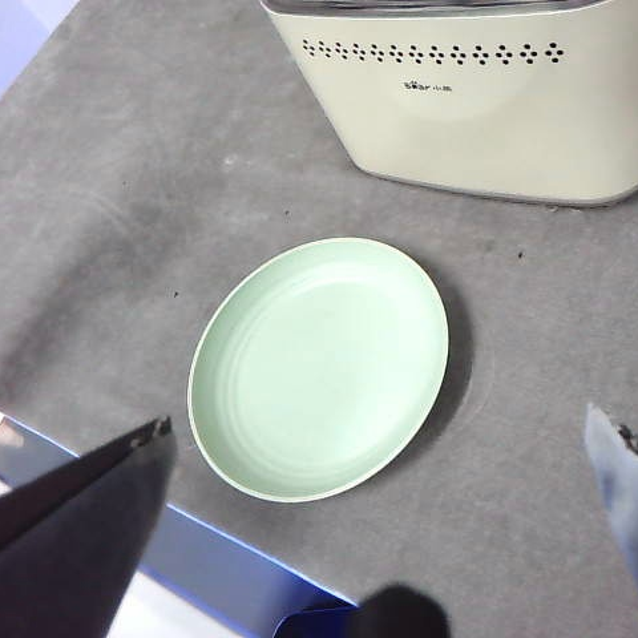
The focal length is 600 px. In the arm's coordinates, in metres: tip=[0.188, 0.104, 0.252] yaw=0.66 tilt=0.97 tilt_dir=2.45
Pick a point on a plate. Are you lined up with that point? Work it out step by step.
Plate: pixel (322, 355)
Going straight down, the gripper lands at: (518, 589)
Gap right in the image ≈ -0.124 m
Gap up in the image ≈ 0.160 m
Image right, in the arm's axes = (cos(yaw), sin(yaw)) = (cos(0.66), sin(0.66)) = (0.790, 0.613)
Image up, in the arm's axes = (-sin(yaw), cos(yaw)) = (-0.613, 0.790)
Move = gap right × image right + gap up × image up = -0.124 × (0.790, 0.613) + 0.160 × (-0.613, 0.790) = (-0.196, 0.050) m
Target = tip + move = (0.188, 0.104) + (-0.196, 0.050) = (-0.008, 0.154) m
Distance to move = √((-0.196)² + 0.050²) = 0.202 m
Lined up (within 0.02 m)? 0.202 ≥ 0.02, so no
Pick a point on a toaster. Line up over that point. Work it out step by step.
Toaster: pixel (534, 100)
Going straight down, the gripper lands at: (518, 589)
Gap right in the image ≈ 0.050 m
Gap up in the image ≈ 0.236 m
Image right, in the arm's axes = (cos(yaw), sin(yaw)) = (cos(0.66), sin(0.66)) = (0.790, 0.613)
Image up, in the arm's axes = (-sin(yaw), cos(yaw)) = (-0.613, 0.790)
Move = gap right × image right + gap up × image up = 0.050 × (0.790, 0.613) + 0.236 × (-0.613, 0.790) = (-0.105, 0.217) m
Target = tip + move = (0.188, 0.104) + (-0.105, 0.217) = (0.083, 0.321) m
Distance to move = √((-0.105)² + 0.217²) = 0.241 m
Already lined up (within 0.02 m)? 0.241 ≥ 0.02, so no
